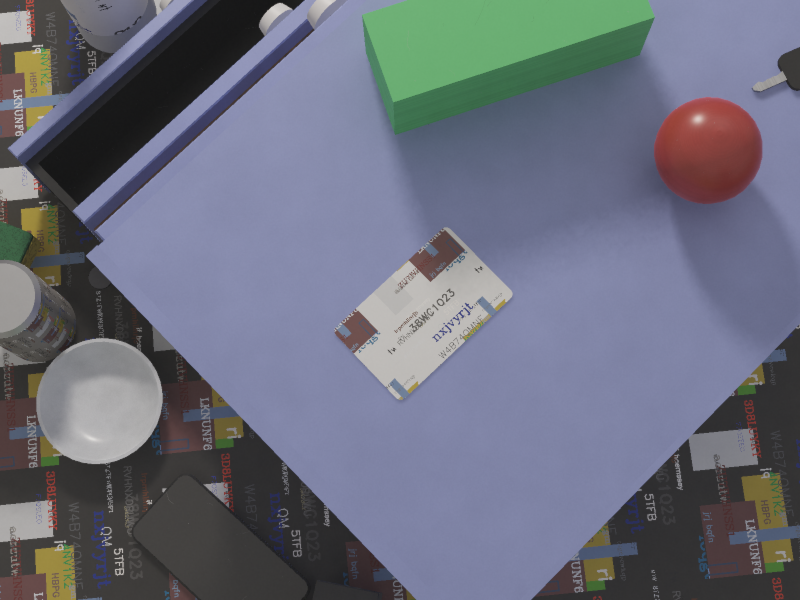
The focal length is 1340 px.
| Euclidean distance the block at (491,50) to the bowl at (99,401) | 61.8 cm. |
| greater camera distance (the surface at (257,209), the bowl at (99,401)) | The bowl at (99,401). |
| distance from the ball at (708,150) to the card at (423,313) | 17.3 cm. |
| deeper of the surface at (215,42) and the card at (423,313) | The surface at (215,42). |
